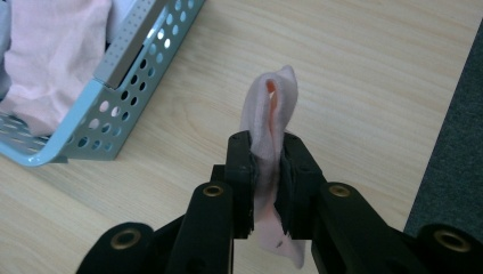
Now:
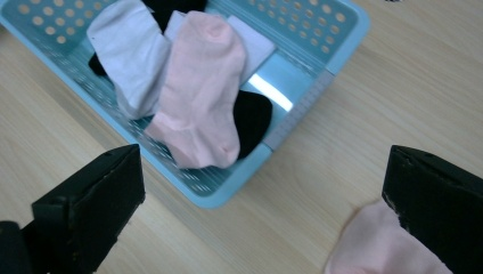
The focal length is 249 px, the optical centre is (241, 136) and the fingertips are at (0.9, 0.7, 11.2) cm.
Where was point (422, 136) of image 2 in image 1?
[318, 44]
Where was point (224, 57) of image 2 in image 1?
[84, 10]
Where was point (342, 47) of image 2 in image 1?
out of view
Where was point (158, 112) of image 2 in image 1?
[13, 85]
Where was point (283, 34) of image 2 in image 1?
out of view
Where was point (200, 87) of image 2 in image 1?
[55, 47]
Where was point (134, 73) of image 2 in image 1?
out of view
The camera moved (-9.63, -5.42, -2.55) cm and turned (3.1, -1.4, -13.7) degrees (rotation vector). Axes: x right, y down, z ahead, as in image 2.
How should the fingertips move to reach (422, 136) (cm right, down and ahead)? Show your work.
Same point in image 1: (318, 44)
Lens distortion: small
With the camera's turn undone = (318, 44) rotated by (-3.1, 1.4, 13.7) degrees = (341, 79)
Shift in x = 341 − 422 = -81 px
Pixels from centre = 341 − 241 = 100 px
Depth = (focal length × move right − pixels from centre × move ahead) ÷ shift = (249 × (-9.63) − 100 × (-2.55)) ÷ (-81) = (-2397.87 − (-255)) ÷ (-81) = -2142.87 ÷ (-81) = 26.5 cm
Right of the camera ≈ 19.5 cm
Down from the camera ≈ 0.0 cm
Offset = (right, down, depth) − fingertips = (19.5, 0.0, 26.5) − (0.9, 0.7, 11.2) = (18.6, -0.7, 15.3) cm
Is that point where the fingertips would close? no
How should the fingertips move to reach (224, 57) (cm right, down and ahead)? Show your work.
Same point in image 1: (84, 10)
Lens distortion: small
With the camera's turn undone = (84, 10) rotated by (-3.1, 1.4, 13.7) degrees = (128, -3)
Shift in x = 128 − 224 = -96 px
Pixels from centre = 128 − 241 = -113 px
Depth = (focal length × move right − pixels from centre × move ahead) ÷ shift = (249 × (-9.63) − (-113) × (-2.55)) ÷ (-96) = (-2397.87 − 288.15) ÷ (-96) = -2686.02 ÷ (-96) = 28.0 cm
Right of the camera = (x − centre x) × depth ÷ focal length = (224 − 241) × 28.0 ÷ 249 = -1.9 cm
Down from the camera = (y − centre y) × depth ÷ focal length = (57 − 136) × 28.0 ÷ 249 = -8.9 cm
Offset = (right, down, depth) − fingertips = (-1.9, -8.9, 28.0) − (0.9, 0.7, 11.2) = (-2.8, -9.6, 16.8) cm
Is that point where the fingertips would close? no
